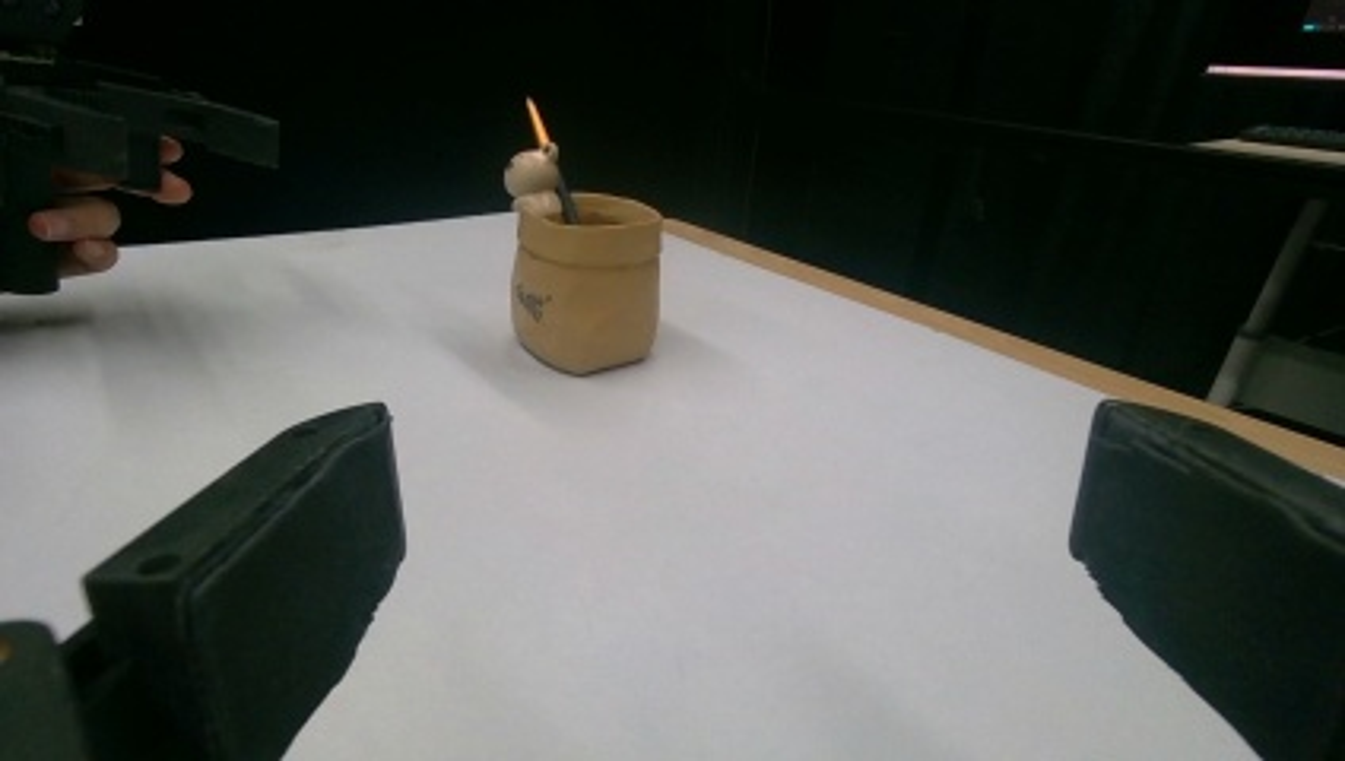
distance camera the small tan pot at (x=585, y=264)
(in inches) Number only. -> 12.9
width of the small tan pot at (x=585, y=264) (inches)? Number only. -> 3.0
